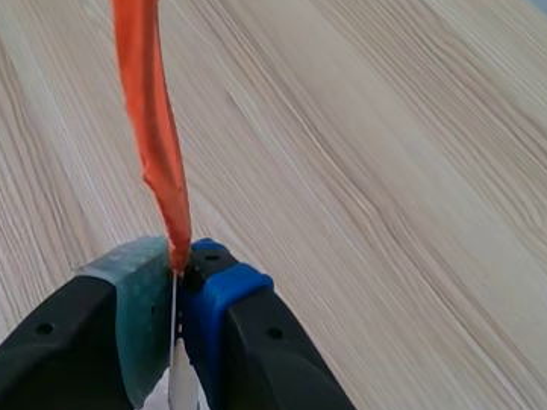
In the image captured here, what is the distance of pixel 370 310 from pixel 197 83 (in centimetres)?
23.1

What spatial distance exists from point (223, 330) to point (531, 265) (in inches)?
13.72

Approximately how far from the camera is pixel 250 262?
1.337 feet

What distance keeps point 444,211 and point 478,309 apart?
2.89 inches

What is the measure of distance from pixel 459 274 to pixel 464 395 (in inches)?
3.14

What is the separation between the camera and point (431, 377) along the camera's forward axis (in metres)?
0.364

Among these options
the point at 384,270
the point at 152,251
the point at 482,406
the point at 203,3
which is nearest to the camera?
the point at 152,251

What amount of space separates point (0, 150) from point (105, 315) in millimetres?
418

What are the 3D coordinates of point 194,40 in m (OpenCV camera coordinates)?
(-0.067, -0.139, 0.509)

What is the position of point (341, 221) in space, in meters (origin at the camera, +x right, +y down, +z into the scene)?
(0.047, 0.012, 0.420)

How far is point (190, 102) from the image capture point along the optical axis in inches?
18.81

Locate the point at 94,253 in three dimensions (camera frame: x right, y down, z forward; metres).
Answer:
(-0.128, 0.035, 0.416)

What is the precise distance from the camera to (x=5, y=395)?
0.069m

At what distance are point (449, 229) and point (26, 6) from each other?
1.372ft

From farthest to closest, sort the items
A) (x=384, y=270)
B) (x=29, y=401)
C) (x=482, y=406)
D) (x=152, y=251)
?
(x=384, y=270) → (x=482, y=406) → (x=152, y=251) → (x=29, y=401)

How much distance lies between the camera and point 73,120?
0.473m

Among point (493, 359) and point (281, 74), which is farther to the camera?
point (281, 74)

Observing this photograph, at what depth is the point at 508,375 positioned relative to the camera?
36.3 centimetres

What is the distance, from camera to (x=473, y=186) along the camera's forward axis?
16.90 inches

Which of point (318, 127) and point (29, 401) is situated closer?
point (29, 401)

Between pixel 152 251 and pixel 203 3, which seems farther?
pixel 203 3

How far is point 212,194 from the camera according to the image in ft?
1.429

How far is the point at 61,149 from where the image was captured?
18.12 inches
